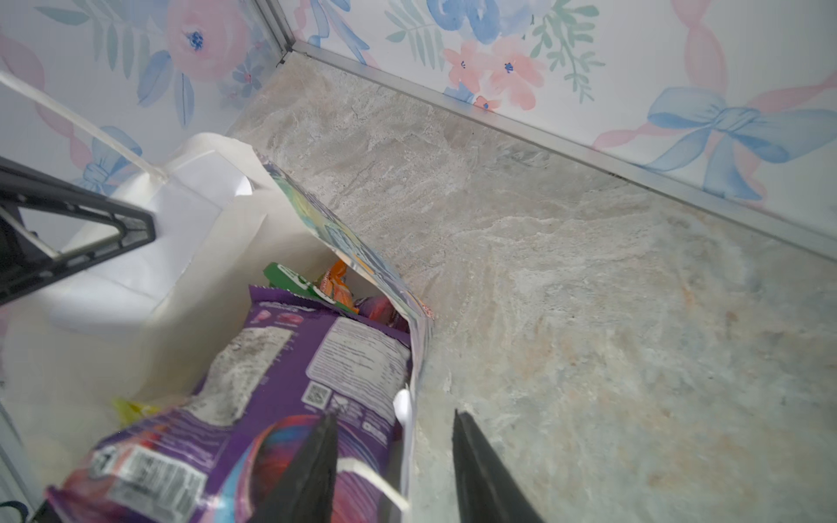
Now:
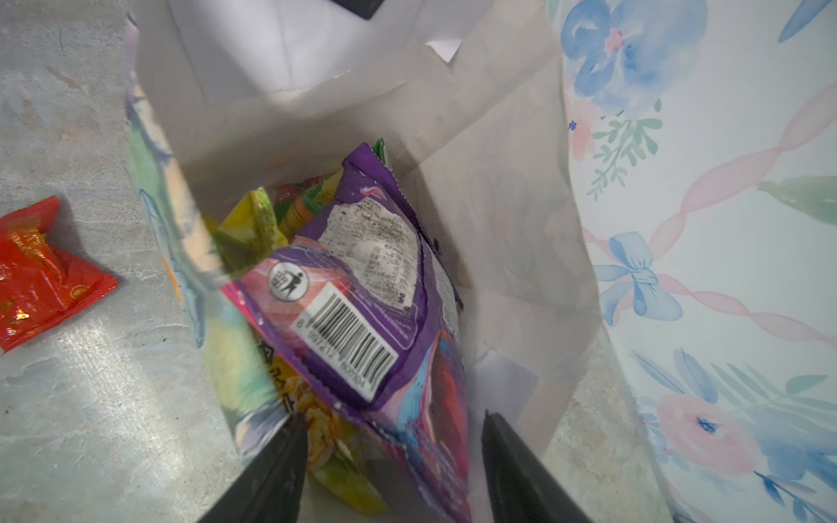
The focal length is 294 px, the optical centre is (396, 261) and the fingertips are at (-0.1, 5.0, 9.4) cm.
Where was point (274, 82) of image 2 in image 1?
[146, 309]
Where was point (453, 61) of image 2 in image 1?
[256, 186]
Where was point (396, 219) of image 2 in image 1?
[267, 331]
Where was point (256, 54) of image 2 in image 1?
[121, 307]
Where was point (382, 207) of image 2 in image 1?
[256, 329]
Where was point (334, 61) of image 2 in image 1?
[169, 267]
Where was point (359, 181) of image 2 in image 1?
[256, 313]
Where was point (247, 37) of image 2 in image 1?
[104, 301]
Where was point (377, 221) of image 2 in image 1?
[245, 346]
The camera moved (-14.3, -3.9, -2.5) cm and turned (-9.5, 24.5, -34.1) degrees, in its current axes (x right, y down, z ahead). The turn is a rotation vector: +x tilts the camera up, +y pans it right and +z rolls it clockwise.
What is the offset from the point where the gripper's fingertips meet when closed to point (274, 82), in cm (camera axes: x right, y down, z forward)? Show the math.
Same point in image 1: (146, 309)
Lens distortion: small
Without the rotation = (146, 309) rotated by (9.5, -24.5, 34.1) degrees = (-192, -52)
Parallax in x = -192 - 274 = -466 px
Pixels from centre = -192 - 396 = -588 px
Depth = (focal length * move right - pixels from centre * move ahead) / parallax = (294 * (-14.3) - (-588) * (-2.5)) / (-466) = (-4204.2 - 1470) / (-466) = -5674.2 / (-466) = 12.2 cm
Right of the camera ~ -5.1 cm
Down from the camera ~ -7.0 cm
Offset = (right, down, depth) - fingertips = (-5.1, -7.0, 12.2) - (-0.1, 5.0, 9.4) = (-5.0, -12.0, 2.8) cm
Would closing now pinch that exact spot? no
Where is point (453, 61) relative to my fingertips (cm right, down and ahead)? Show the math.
Same point in image 1: (256, 186)
Lens distortion: small
Without the rotation = (256, 186) rotated by (9.5, -24.5, 34.1) degrees = (160, -49)
Parallax in x = 160 - 453 = -293 px
Pixels from centre = 160 - 396 = -236 px
Depth = (focal length * move right - pixels from centre * move ahead) / parallax = (294 * (-14.3) - (-236) * (-2.5)) / (-293) = (-4204.2 - 590) / (-293) = -4794.2 / (-293) = 16.4 cm
Right of the camera ~ 3.2 cm
Down from the camera ~ -10.6 cm
Offset = (right, down, depth) - fingertips = (3.2, -10.6, 16.4) - (-0.1, 5.0, 9.4) = (3.3, -15.6, 7.0) cm
Would closing now pinch that exact spot? no
